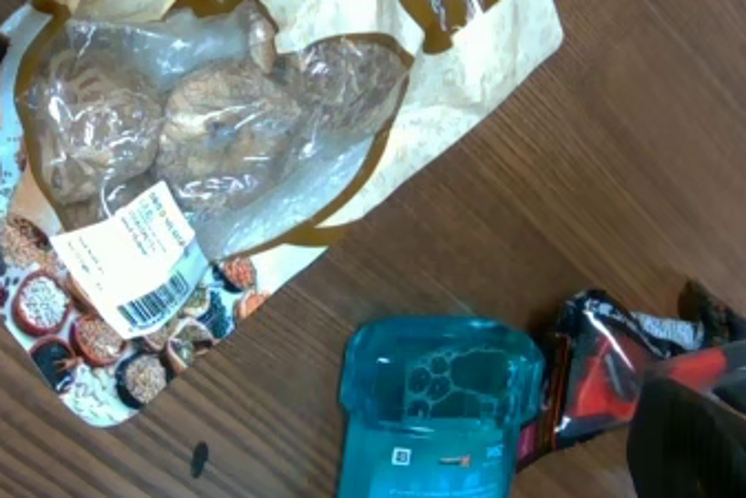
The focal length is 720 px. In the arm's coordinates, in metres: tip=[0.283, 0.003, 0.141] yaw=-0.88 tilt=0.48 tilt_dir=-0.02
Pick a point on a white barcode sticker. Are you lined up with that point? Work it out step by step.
White barcode sticker: pixel (131, 255)
Spot straight below the gripper: (134, 238)
Error right in the image ≈ -0.001 m
Error up in the image ≈ -0.006 m
Image right, in the arm's axes = (cos(yaw), sin(yaw)) = (cos(-0.88), sin(-0.88)) = (0.637, -0.771)
Image up, in the arm's axes = (-sin(yaw), cos(yaw)) = (0.771, 0.637)
Move = error right · image right + error up · image up = -0.001 · (0.637, -0.771) + (-0.006) · (0.771, 0.637) = (-0.005, -0.003) m
Target = tip + move = (0.283, 0.003) + (-0.005, -0.003) = (0.278, 0.000) m
Length of the move = √((-0.005)² + (-0.003)²) = 0.006 m
Lined up (within 0.02 m)? 0.006 < 0.02, so yes
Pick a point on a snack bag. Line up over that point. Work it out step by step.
Snack bag: pixel (195, 107)
Spot straight below the gripper: (134, 238)
Error right in the image ≈ 0.018 m
Error up in the image ≈ 0.039 m
Image right, in the arm's axes = (cos(yaw), sin(yaw)) = (cos(-0.88), sin(-0.88)) = (0.637, -0.771)
Image up, in the arm's axes = (-sin(yaw), cos(yaw)) = (0.771, 0.637)
Move = error right · image right + error up · image up = 0.018 · (0.637, -0.771) + 0.039 · (0.771, 0.637) = (0.042, 0.011) m
Target = tip + move = (0.283, 0.003) + (0.042, 0.011) = (0.325, 0.014) m
Length of the move = √(0.042² + 0.011²) = 0.043 m
Lined up to begin with (within 0.02 m)? 0.043 ≥ 0.02, so no
